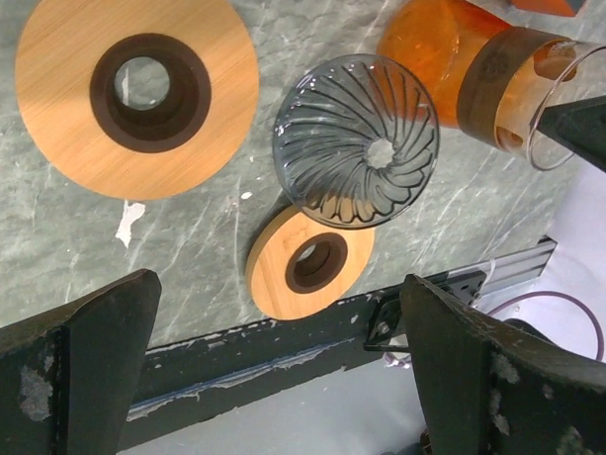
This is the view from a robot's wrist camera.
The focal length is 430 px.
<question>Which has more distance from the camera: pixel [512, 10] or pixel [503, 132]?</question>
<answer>pixel [512, 10]</answer>
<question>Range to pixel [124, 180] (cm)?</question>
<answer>around 23.1 cm</answer>
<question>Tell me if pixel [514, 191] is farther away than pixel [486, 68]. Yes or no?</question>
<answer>yes</answer>
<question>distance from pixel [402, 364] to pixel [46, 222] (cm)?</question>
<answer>around 50.0 cm</answer>
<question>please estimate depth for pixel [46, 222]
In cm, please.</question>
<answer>around 24.6 cm</answer>
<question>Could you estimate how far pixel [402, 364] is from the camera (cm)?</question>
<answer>around 60.2 cm</answer>
